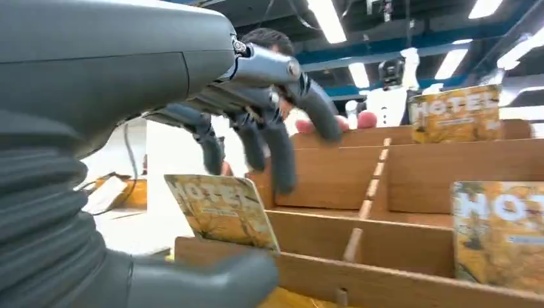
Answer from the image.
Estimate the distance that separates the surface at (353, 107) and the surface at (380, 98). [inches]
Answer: approximately 8.0 in
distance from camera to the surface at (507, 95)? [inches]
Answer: approximately 151.4 in
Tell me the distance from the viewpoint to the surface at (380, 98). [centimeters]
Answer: approximately 180.4 cm
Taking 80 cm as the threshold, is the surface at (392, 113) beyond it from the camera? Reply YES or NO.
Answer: YES
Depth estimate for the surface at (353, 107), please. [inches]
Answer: approximately 76.8 in
